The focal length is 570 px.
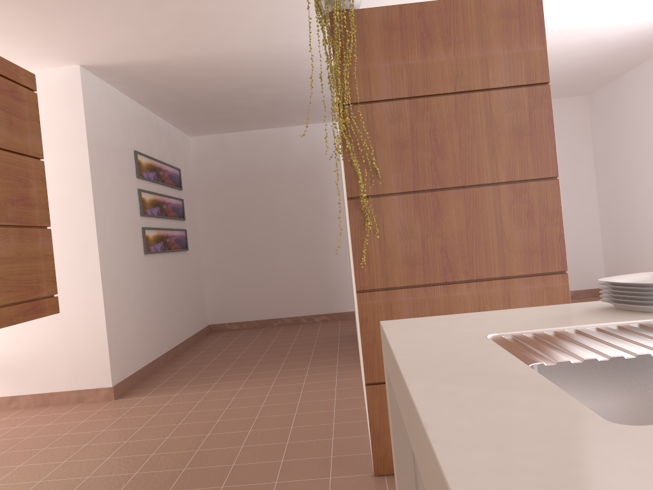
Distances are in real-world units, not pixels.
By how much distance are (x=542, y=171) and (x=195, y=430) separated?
2360 mm

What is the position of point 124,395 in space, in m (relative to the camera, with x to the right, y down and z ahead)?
(-1.55, 1.15, 4.33)

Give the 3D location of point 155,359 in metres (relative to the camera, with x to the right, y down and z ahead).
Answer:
(-1.55, 1.04, 5.15)

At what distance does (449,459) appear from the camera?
0.59 m

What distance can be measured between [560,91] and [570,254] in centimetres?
199

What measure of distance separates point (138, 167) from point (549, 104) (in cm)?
386

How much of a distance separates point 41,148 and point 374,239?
1.73m

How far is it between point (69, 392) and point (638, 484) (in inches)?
173

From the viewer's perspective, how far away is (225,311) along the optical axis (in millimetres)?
7200

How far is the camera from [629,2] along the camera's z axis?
13.2ft

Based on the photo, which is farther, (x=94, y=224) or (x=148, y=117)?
(x=148, y=117)

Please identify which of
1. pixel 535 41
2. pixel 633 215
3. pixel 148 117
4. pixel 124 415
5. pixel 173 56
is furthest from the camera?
pixel 633 215

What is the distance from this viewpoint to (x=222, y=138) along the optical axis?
7170 millimetres

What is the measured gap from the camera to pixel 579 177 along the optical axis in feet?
23.1

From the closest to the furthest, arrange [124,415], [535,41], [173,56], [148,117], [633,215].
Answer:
[535,41] → [124,415] → [173,56] → [148,117] → [633,215]

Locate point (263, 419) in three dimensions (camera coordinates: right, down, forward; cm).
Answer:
(-38, 104, 338)

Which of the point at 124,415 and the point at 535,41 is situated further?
the point at 124,415

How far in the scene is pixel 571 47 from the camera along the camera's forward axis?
16.2ft

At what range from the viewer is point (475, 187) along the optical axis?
240 cm

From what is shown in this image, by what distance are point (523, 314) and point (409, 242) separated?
100 centimetres

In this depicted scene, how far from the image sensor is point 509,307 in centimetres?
240

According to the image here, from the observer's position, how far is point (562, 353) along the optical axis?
102 cm

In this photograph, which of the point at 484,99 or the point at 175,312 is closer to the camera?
the point at 484,99
